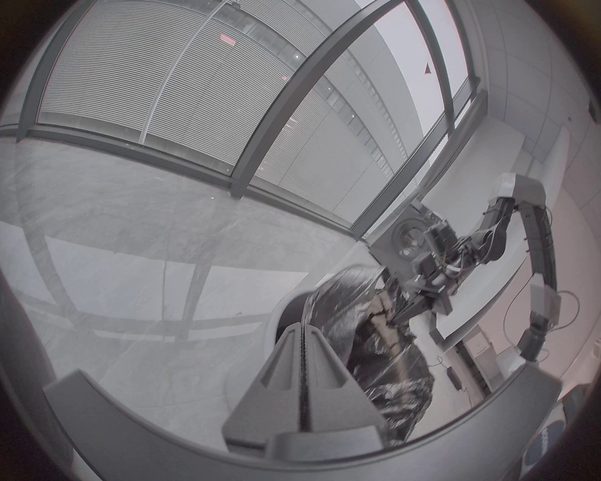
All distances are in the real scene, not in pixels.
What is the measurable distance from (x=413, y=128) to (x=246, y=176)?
1.598m

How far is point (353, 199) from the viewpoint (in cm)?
152.4

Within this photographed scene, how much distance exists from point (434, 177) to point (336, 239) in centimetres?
150.8

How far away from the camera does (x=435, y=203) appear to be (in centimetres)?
159.7

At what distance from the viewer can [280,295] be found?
1.692ft

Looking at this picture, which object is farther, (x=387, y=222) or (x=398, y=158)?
(x=387, y=222)

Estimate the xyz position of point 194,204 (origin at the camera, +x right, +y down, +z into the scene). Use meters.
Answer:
(-0.425, -0.147, 0.571)

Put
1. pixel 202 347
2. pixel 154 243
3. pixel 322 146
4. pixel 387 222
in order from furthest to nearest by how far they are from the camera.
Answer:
1. pixel 387 222
2. pixel 322 146
3. pixel 154 243
4. pixel 202 347

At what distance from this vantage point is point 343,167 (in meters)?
1.195

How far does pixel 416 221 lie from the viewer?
1499 millimetres

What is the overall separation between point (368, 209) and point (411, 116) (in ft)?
3.458

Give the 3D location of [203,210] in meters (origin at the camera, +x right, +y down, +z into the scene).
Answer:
(-0.388, -0.125, 0.589)

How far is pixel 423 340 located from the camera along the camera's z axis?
0.918m

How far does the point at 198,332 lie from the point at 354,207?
165.0 centimetres

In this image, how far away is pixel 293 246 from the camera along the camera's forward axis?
81.4 cm

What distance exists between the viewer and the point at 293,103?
0.645 metres

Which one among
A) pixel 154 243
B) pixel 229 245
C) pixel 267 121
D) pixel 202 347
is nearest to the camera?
pixel 202 347

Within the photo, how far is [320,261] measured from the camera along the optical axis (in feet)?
2.896

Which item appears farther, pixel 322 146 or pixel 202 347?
pixel 322 146

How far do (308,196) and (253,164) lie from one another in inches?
22.79

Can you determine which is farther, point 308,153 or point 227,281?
point 308,153

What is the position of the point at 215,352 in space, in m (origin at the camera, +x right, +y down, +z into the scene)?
(-0.174, 0.228, 0.271)

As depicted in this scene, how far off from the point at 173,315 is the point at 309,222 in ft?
3.622
